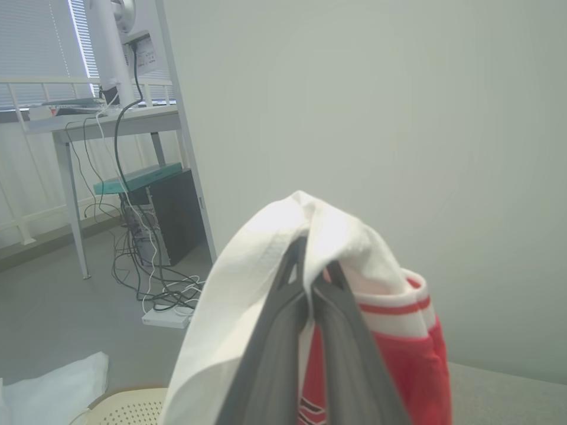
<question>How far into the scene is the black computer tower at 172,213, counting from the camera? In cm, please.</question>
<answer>Approximately 173 cm.</answer>
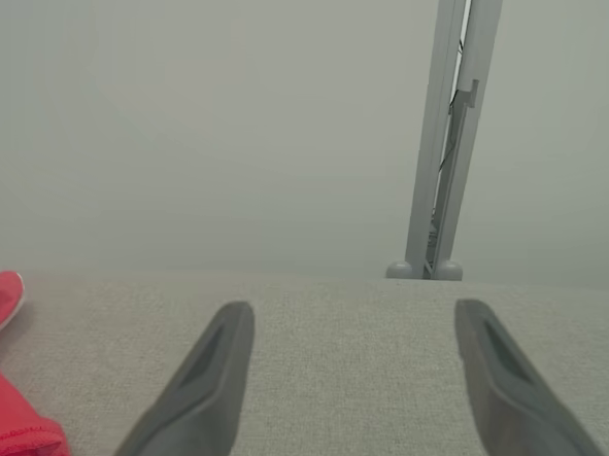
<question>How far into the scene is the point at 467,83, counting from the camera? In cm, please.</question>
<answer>Approximately 65 cm.</answer>
